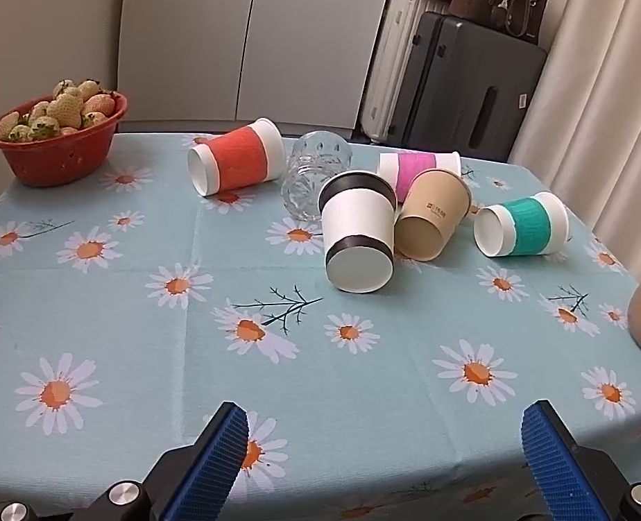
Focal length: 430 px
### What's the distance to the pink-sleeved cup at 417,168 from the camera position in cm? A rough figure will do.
46 cm

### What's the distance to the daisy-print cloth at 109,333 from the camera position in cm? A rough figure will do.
28 cm

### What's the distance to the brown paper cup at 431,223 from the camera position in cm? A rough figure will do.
38 cm

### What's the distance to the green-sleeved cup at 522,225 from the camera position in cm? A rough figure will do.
41 cm

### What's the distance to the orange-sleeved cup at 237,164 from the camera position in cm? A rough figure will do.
43 cm

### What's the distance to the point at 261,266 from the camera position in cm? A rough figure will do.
37 cm

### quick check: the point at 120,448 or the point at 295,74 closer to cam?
The point at 120,448

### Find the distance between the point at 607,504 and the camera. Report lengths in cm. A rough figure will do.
6 cm

